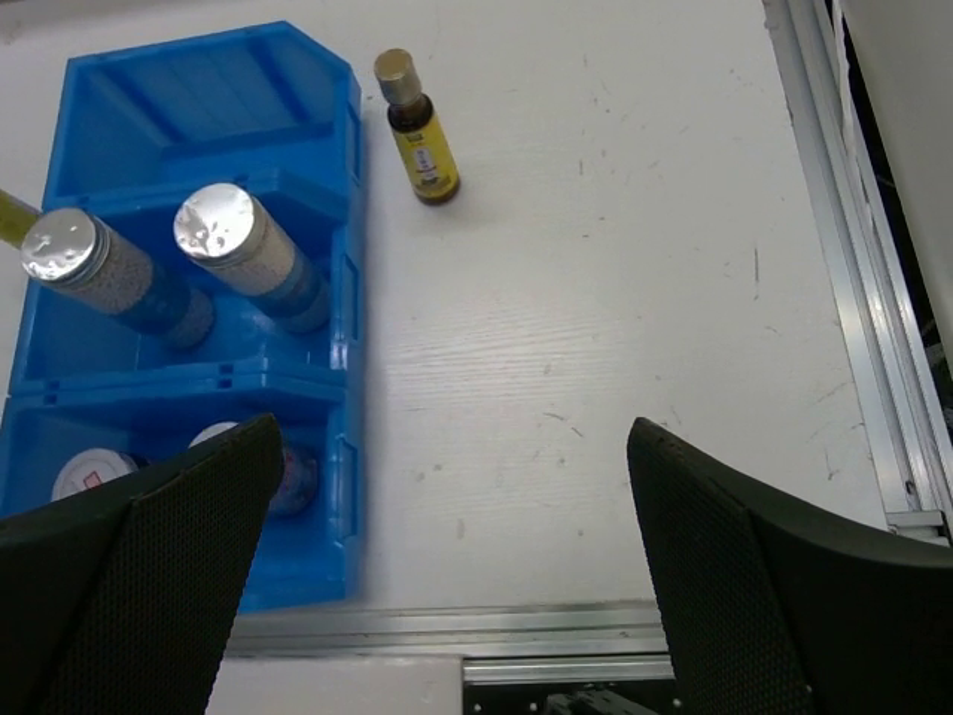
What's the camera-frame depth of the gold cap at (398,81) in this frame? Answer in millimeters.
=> 400 mm.
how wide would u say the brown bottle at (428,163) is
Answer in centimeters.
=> 3.6 cm.
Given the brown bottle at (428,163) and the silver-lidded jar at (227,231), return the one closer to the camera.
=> The silver-lidded jar.
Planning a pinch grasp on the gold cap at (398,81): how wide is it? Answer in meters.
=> 0.025 m.
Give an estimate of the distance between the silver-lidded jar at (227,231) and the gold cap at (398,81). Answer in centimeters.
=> 15.5 cm.
